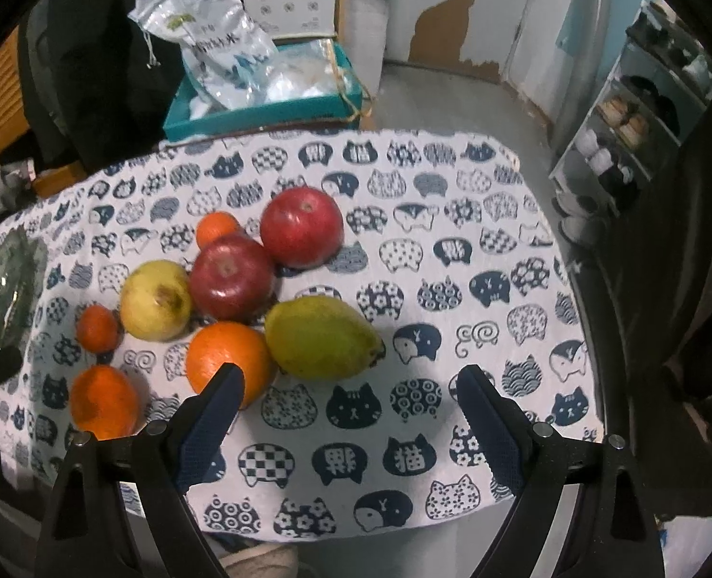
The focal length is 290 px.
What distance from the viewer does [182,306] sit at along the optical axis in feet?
0.643

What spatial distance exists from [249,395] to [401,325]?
13.3 cm

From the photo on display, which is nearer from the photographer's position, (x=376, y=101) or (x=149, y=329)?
(x=149, y=329)

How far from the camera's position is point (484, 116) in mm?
1065

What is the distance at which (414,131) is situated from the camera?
32.5 cm

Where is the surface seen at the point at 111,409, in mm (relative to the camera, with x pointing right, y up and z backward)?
(-180, -89, -147)

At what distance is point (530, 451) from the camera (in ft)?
0.203

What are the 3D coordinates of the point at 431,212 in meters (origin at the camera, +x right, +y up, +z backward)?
(0.079, 0.080, -0.296)

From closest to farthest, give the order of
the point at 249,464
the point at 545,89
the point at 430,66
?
the point at 249,464 < the point at 545,89 < the point at 430,66

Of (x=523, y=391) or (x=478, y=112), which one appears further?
(x=478, y=112)

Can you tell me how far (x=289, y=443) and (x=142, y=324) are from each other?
0.142m

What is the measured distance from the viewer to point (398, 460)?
0.614 ft

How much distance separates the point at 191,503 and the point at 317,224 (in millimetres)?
238

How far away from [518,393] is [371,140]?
30.7cm

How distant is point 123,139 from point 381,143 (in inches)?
26.96

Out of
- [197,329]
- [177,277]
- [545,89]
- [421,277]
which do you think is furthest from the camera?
[545,89]

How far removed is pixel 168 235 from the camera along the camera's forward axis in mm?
267

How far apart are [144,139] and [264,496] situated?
903 millimetres

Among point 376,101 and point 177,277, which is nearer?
point 177,277

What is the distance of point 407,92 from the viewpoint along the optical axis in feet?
3.583

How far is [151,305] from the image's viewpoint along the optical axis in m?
0.177

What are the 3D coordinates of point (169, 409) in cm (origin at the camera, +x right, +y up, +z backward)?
(-15.5, -10.0, -19.4)

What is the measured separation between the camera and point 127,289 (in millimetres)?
178
